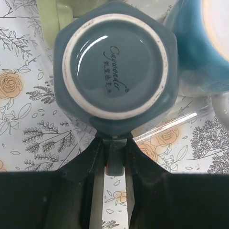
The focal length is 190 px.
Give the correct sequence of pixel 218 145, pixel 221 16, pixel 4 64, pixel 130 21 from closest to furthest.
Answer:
pixel 130 21, pixel 221 16, pixel 4 64, pixel 218 145

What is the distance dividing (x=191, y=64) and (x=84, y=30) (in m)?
0.08

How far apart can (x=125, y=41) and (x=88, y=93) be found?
28mm

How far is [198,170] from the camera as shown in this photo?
21.7 centimetres

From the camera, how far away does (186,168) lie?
21.6 centimetres

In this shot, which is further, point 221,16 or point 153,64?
point 221,16

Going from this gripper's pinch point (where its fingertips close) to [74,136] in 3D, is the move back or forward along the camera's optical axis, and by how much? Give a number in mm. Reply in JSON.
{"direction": "forward", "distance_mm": 55}

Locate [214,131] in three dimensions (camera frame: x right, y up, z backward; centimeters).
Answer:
(11.5, -1.9, -21.1)

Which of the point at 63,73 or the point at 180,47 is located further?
the point at 180,47

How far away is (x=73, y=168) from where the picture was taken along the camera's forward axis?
0.08 m

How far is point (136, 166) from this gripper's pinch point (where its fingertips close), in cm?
6.7

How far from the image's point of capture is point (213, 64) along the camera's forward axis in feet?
0.36

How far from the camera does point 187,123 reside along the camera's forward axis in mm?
208

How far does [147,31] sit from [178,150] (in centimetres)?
16.3

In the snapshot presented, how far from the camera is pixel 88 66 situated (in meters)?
0.08

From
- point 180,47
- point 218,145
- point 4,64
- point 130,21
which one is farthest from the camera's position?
point 218,145

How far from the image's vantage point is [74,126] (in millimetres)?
203

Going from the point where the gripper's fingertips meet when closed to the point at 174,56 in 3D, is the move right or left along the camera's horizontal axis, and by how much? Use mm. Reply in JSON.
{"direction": "right", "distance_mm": 26}

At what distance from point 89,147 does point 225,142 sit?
6.96 inches

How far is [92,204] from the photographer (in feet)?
0.21

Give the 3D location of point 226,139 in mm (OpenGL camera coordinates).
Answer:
(130, -29, -213)

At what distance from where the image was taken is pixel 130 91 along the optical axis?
83 mm

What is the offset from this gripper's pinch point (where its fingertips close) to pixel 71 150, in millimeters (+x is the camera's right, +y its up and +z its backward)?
(-48, -21, -57)

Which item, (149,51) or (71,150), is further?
(71,150)

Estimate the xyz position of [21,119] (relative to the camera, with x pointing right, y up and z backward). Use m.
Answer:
(-0.099, -0.005, -0.199)
